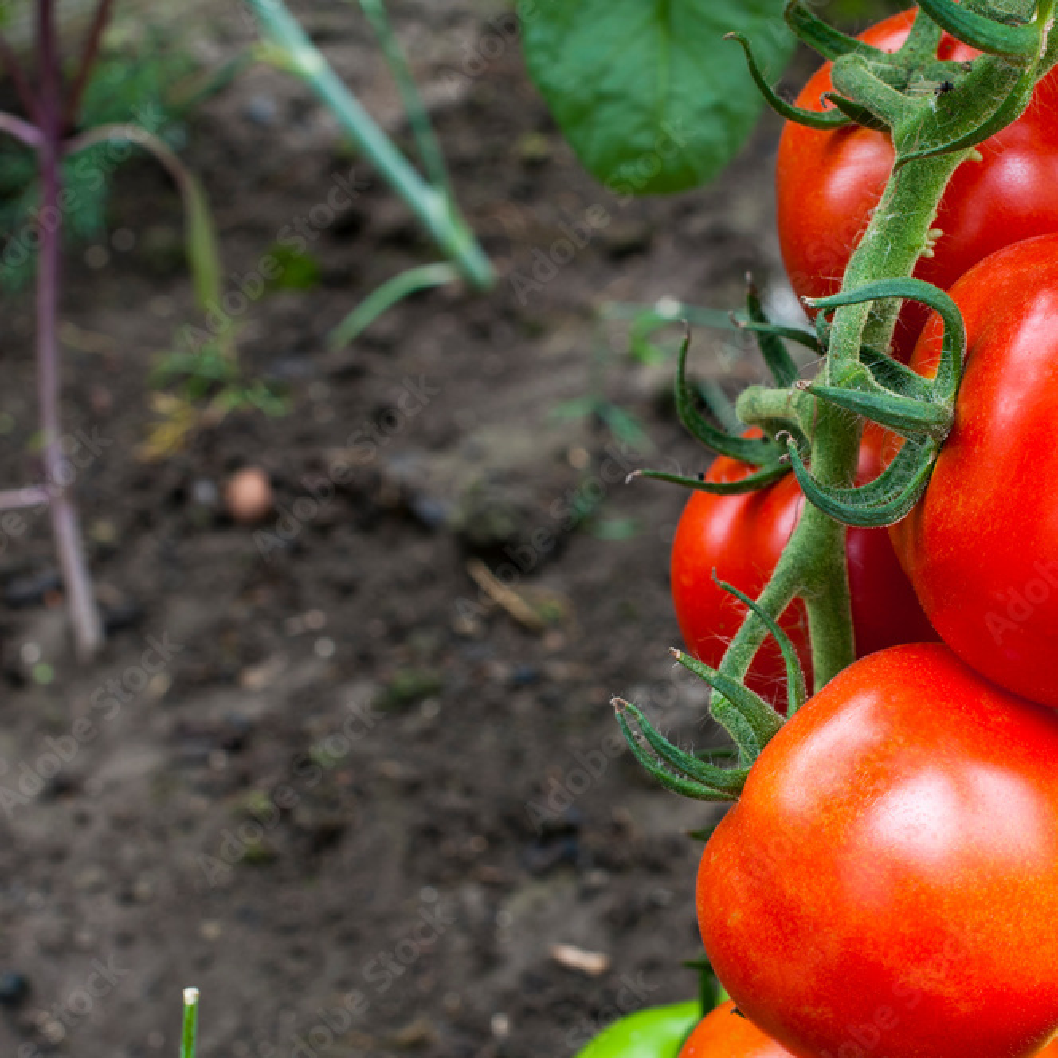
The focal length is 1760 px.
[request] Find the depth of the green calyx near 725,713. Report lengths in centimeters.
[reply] 27.4 centimeters.
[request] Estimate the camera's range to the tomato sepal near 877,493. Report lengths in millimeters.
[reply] 258 millimeters.
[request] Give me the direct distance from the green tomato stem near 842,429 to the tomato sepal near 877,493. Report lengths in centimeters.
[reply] 1.6 centimeters.
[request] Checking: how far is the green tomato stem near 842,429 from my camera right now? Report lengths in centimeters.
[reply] 27.0 centimeters.
